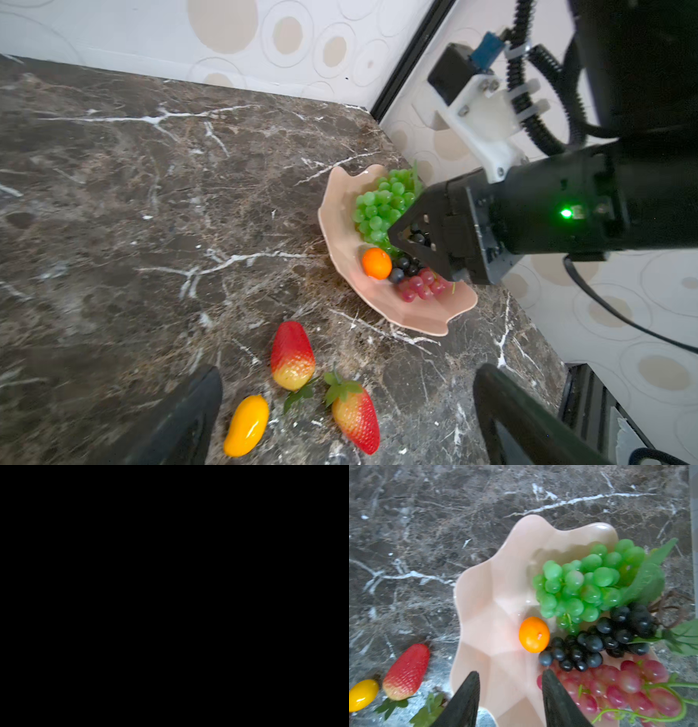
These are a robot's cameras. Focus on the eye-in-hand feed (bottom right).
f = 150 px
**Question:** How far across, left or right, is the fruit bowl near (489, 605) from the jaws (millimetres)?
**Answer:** 25 mm left, more or less.

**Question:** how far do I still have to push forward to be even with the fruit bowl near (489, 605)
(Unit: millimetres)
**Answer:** 98 mm.

